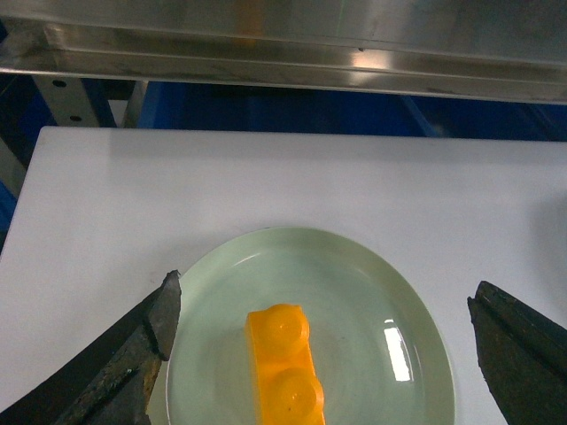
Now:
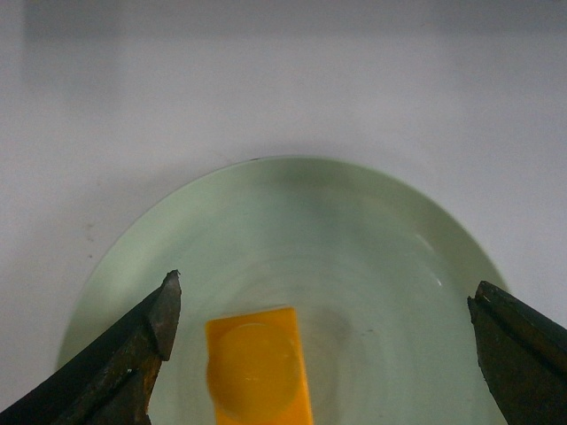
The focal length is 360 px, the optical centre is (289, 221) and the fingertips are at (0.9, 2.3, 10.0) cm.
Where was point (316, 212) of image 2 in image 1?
[306, 264]
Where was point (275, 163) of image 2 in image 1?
[280, 231]
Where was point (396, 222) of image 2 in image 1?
[358, 271]
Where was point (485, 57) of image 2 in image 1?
[398, 175]
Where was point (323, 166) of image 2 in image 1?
[311, 234]
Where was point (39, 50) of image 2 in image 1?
[119, 165]
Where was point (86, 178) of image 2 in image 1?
[150, 242]
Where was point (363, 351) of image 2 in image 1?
[340, 351]
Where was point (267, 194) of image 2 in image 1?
[274, 251]
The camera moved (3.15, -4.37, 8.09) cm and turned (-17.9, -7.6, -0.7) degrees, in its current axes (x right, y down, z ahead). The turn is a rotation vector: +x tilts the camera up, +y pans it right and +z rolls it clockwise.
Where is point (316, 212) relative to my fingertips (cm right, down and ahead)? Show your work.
In image 1: (306, 264)
Lens distortion: small
With the camera's turn undone = (306, 264) rotated by (17.9, 7.6, 0.7) degrees = (355, 151)
Disparity in y = 151 − 212 = -61 px
Pixels from centre = 151 − 221 = -70 px
Depth = (focal length × move down − pixels from centre × move ahead) ÷ disparity = (360 × (-4.37) − (-70) × 8.09) ÷ (-61) = (-1573.2 − (-566.3)) ÷ (-61) = -1006.9 ÷ (-61) = 16.5 cm
Right of the camera = (x − centre x) × depth ÷ focal length = (316 − 289) × 16.5 ÷ 360 = 1.2 cm
Down from the camera = (y − centre y) × depth ÷ focal length = (212 − 221) × 16.5 ÷ 360 = -0.4 cm
From the fingertips = (right, down, depth) − fingertips = (1.2, -0.4, 16.5) − (0.9, 2.3, 10.0) = (0.3, -2.7, 6.5) cm
If I closed now, would that point be between the fingertips? no
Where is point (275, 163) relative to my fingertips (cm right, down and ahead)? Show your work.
In image 1: (280, 231)
Lens distortion: small
With the camera's turn undone = (280, 231) rotated by (17.9, 7.6, 0.7) degrees = (330, 115)
Disparity in x = 330 − 275 = 55 px
Pixels from centre = 330 − 289 = 41 px
Depth = (focal length × move right − pixels from centre × move ahead) ÷ disparity = (360 × 3.15 − 41 × 8.09) ÷ 55 = (1134 − 331.69) ÷ 55 = 802.31 ÷ 55 = 14.6 cm
Right of the camera = (x − centre x) × depth ÷ focal length = (275 − 289) × 14.6 ÷ 360 = -0.6 cm
Down from the camera = (y − centre y) × depth ÷ focal length = (163 − 221) × 14.6 ÷ 360 = -2.4 cm
From the fingertips = (right, down, depth) − fingertips = (-0.6, -2.4, 14.6) − (0.9, 2.3, 10.0) = (-1.5, -4.7, 4.6) cm
If I closed now, would that point be between the fingertips? no
